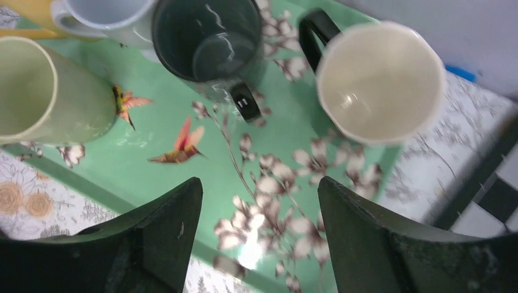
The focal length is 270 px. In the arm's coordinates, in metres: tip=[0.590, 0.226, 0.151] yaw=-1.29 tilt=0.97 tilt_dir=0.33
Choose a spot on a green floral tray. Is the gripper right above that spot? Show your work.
Green floral tray: pixel (261, 166)
Spot straight below the gripper: (269, 178)
Offset right in the image ≈ -0.009 m
Offset up in the image ≈ 0.013 m
Image right, in the arm's axes = (cos(yaw), sin(yaw)) = (cos(-1.29), sin(-1.29)) = (0.277, -0.961)
Image up, in the arm's axes = (-sin(yaw), cos(yaw)) = (0.961, 0.277)
Move = offset right × image right + offset up × image up = -0.009 × (0.277, -0.961) + 0.013 × (0.961, 0.277) = (0.010, 0.012) m
Target = tip + move = (0.590, 0.226) + (0.010, 0.012) = (0.600, 0.238) m
Length of the move = √(0.010² + 0.012²) = 0.016 m
Lined up (within 0.02 m)? 0.016 < 0.02, so yes
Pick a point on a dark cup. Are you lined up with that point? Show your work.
Dark cup: pixel (207, 35)
Spot straight below the gripper: (269, 178)
Offset right in the image ≈ -0.067 m
Offset up in the image ≈ 0.158 m
Image right, in the arm's axes = (cos(yaw), sin(yaw)) = (cos(-1.29), sin(-1.29)) = (0.277, -0.961)
Image up, in the arm's axes = (-sin(yaw), cos(yaw)) = (0.961, 0.277)
Move = offset right × image right + offset up × image up = -0.067 × (0.277, -0.961) + 0.158 × (0.961, 0.277) = (0.133, 0.108) m
Target = tip + move = (0.590, 0.226) + (0.133, 0.108) = (0.723, 0.334) m
Length of the move = √(0.133² + 0.108²) = 0.171 m
Lined up (within 0.02 m)? 0.171 ≥ 0.02, so no
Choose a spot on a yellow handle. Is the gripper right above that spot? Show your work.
Yellow handle: pixel (36, 33)
Spot straight below the gripper: (269, 178)
Offset right in the image ≈ -0.245 m
Offset up in the image ≈ 0.153 m
Image right, in the arm's axes = (cos(yaw), sin(yaw)) = (cos(-1.29), sin(-1.29)) = (0.277, -0.961)
Image up, in the arm's axes = (-sin(yaw), cos(yaw)) = (0.961, 0.277)
Move = offset right × image right + offset up × image up = -0.245 × (0.277, -0.961) + 0.153 × (0.961, 0.277) = (0.079, 0.278) m
Target = tip + move = (0.590, 0.226) + (0.079, 0.278) = (0.669, 0.504) m
Length of the move = √(0.079² + 0.278²) = 0.289 m
Lined up (within 0.02 m)? 0.289 ≥ 0.02, so no
